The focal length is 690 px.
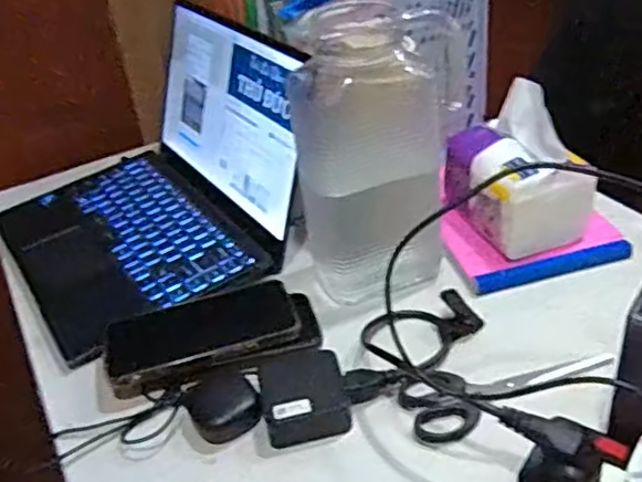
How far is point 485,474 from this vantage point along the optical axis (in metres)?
0.49

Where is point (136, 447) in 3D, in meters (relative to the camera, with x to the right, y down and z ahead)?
(-0.143, 0.159, 0.547)

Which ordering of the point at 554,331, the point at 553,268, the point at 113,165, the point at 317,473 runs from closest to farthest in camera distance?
1. the point at 317,473
2. the point at 554,331
3. the point at 553,268
4. the point at 113,165

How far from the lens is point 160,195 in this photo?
2.812 ft

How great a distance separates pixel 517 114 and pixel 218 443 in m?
0.41

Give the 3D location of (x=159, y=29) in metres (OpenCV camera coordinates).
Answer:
(-0.240, -0.315, 1.029)

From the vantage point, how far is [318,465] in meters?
0.52

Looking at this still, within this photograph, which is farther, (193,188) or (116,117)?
(116,117)

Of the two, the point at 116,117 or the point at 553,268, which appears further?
the point at 116,117

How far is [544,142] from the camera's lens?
0.67m

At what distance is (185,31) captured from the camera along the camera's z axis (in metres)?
0.86

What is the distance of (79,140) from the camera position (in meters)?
1.08

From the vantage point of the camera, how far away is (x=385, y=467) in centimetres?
51.1

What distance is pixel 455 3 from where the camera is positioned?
2.528 feet

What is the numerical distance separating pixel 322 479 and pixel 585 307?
0.29 meters

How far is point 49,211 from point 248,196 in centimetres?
28.0

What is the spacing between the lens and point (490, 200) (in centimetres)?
67.5

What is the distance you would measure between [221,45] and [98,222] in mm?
258

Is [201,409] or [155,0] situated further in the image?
[155,0]

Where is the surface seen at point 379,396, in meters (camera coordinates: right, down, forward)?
(0.047, 0.123, 0.556)

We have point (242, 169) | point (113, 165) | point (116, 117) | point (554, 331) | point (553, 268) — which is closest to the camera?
point (554, 331)

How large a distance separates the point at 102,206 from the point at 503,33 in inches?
33.50

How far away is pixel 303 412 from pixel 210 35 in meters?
0.48
